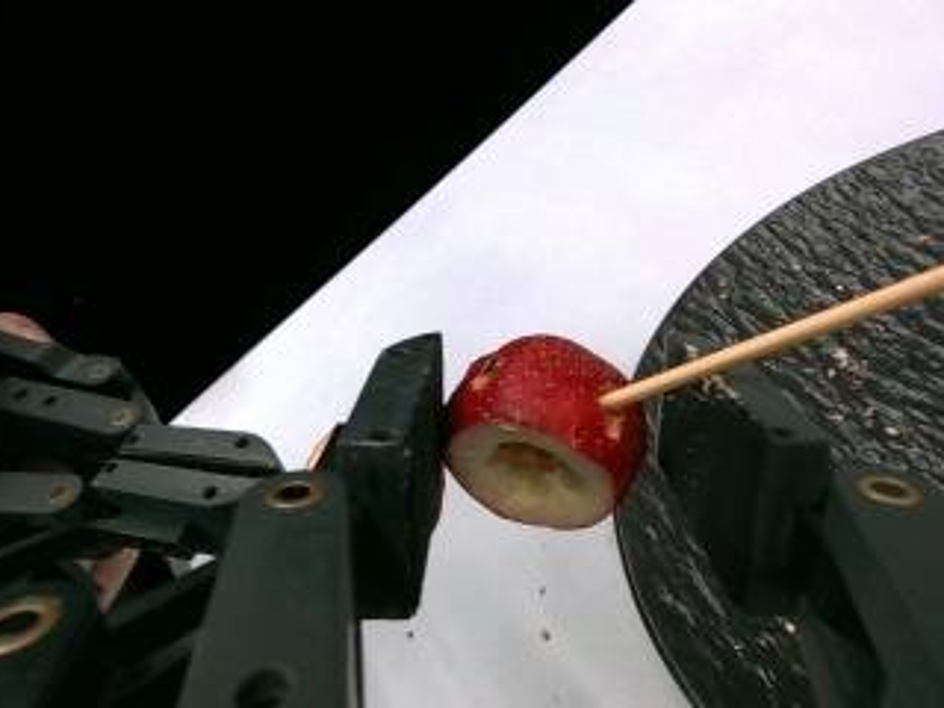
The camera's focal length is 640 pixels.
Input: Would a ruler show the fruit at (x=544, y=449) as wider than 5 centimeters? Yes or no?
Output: no
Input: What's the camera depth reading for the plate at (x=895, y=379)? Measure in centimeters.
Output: about 17.4 centimeters
